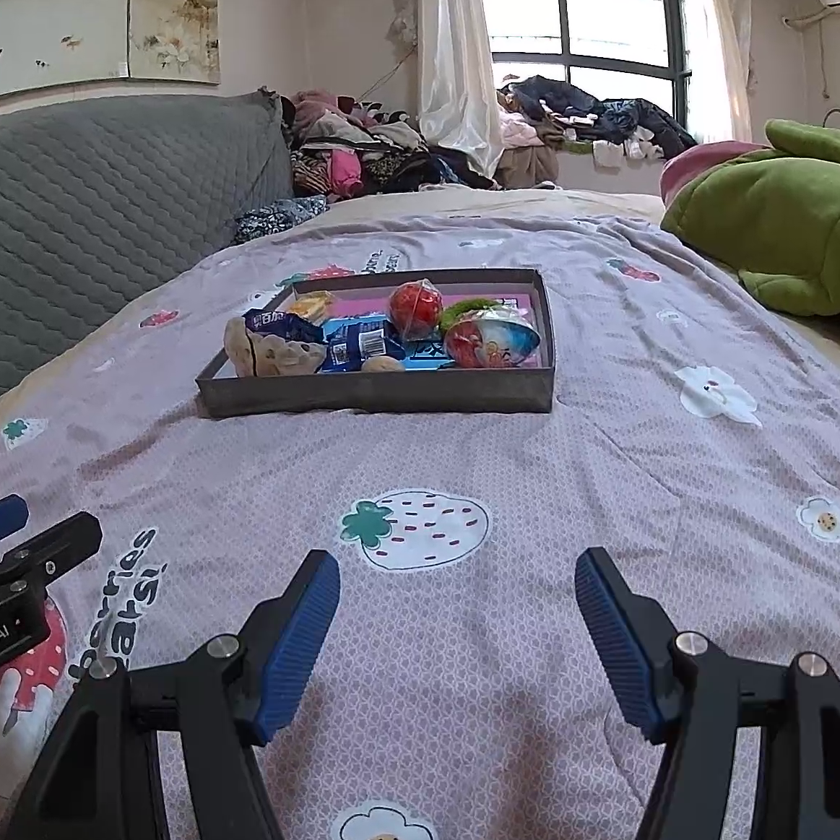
**Question:** To grasp the red ball, what opening width is needed? No need to be exact.
**Answer:** About 48 mm

**Question:** what depth is the red ball at
No need to be exact.
**Answer:** About 368 mm

